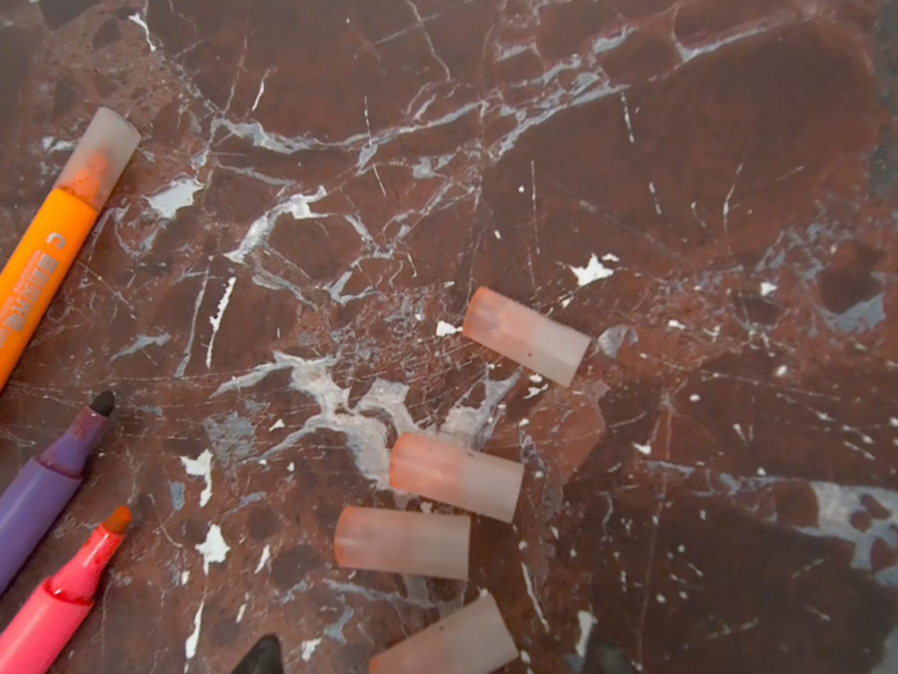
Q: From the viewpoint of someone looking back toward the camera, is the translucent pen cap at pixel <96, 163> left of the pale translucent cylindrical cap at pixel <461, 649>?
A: no
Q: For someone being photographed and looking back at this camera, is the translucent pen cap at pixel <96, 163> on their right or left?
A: right
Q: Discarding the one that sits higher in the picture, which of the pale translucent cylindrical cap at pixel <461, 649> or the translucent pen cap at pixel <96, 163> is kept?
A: the pale translucent cylindrical cap
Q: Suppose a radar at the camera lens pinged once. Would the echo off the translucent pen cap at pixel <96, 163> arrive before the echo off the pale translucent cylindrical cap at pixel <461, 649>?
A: no
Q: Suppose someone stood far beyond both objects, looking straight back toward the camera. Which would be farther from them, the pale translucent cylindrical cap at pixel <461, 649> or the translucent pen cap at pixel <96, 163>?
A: the pale translucent cylindrical cap
